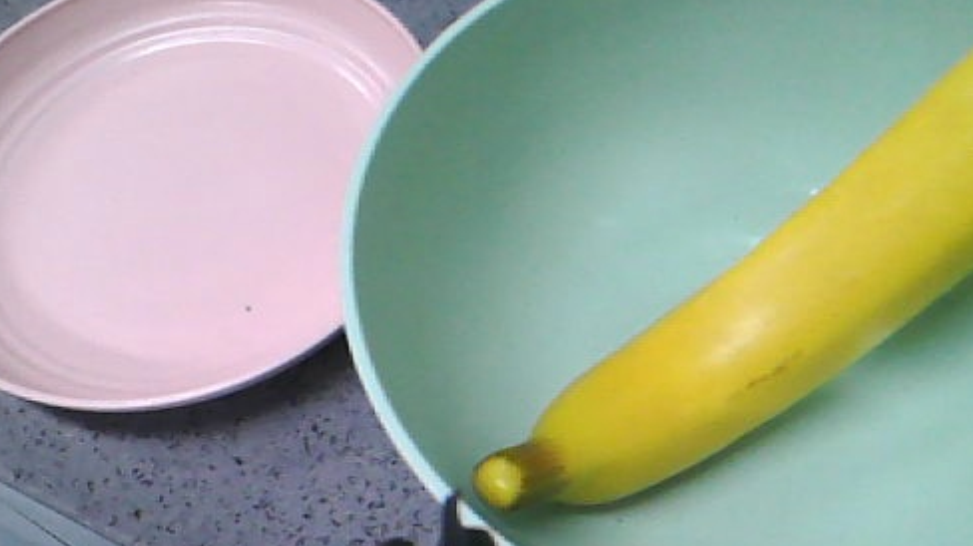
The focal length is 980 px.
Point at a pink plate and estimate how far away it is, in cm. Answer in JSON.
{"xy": [116, 212], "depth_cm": 36.5}
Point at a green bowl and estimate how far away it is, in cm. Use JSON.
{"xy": [627, 116], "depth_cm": 30.2}
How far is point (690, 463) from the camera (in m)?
0.267
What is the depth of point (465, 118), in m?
0.272
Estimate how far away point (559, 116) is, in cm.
29.4
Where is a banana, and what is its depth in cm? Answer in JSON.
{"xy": [964, 172], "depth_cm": 23.0}
